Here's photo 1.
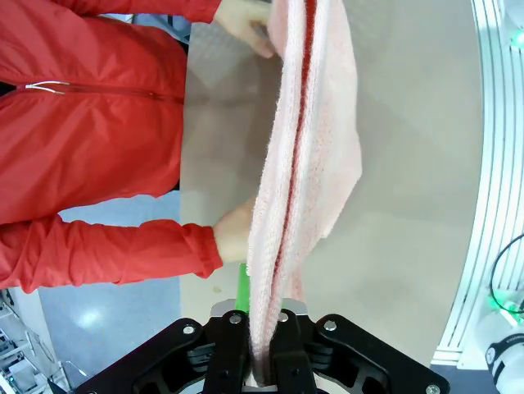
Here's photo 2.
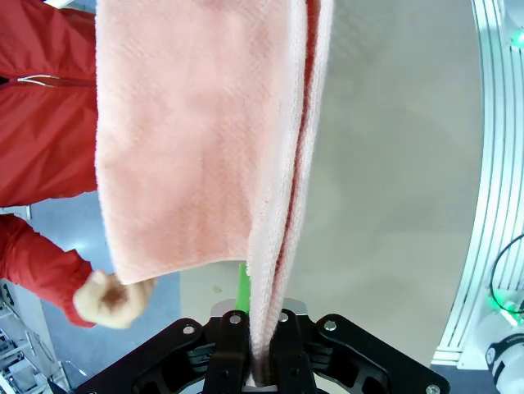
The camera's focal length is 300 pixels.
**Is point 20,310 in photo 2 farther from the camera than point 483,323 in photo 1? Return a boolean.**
true

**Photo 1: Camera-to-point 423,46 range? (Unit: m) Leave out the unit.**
0.432

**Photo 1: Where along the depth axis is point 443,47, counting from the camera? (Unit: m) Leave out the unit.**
0.417

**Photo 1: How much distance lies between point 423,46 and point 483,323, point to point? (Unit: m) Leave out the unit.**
0.660

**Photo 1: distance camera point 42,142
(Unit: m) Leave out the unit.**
0.337

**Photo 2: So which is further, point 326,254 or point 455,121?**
point 326,254

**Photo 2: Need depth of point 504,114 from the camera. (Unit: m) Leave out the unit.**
0.501

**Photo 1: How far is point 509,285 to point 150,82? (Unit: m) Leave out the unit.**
0.930

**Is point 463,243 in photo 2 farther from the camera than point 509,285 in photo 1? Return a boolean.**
false

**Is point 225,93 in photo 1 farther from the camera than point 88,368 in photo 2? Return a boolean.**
false

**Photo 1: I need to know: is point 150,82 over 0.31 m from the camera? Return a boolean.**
true

